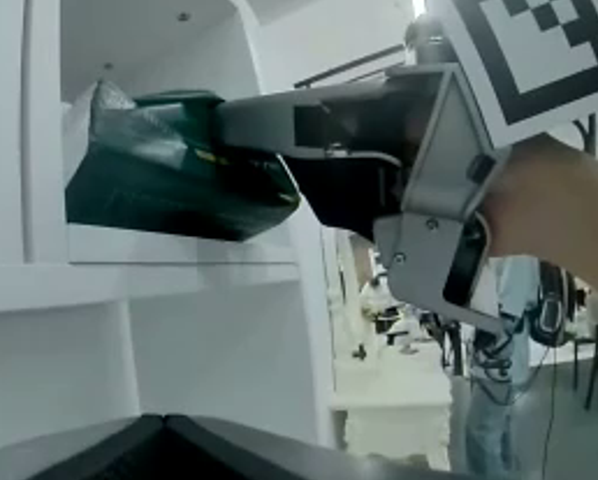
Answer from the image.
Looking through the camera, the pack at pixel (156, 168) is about 14.7 cm away.
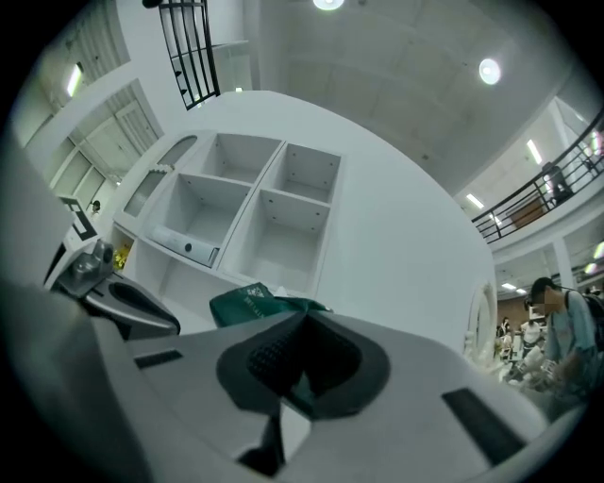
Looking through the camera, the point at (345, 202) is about 78.6 cm away.
